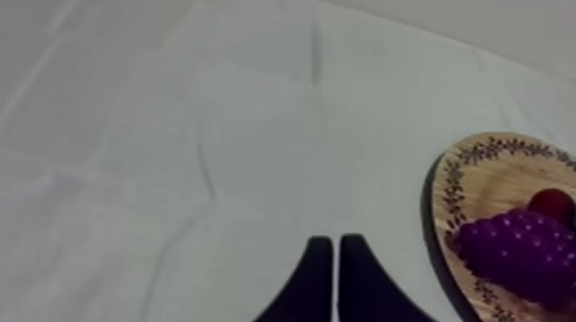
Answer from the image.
1. What's the 3D distance the surface at <53, 228> to the grapes at <519, 254>?
33.8 cm
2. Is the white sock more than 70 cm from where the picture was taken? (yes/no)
I can't tell, because I don't see any white sock.
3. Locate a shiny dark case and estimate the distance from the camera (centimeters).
I'd need a view that shows the shiny dark case, and this one doesn't.
4. Can you measure the surface at <270, 190> to the surface at <115, 4>?
31.9 cm
5. distance camera the surface at <362, 46>
56.6 cm
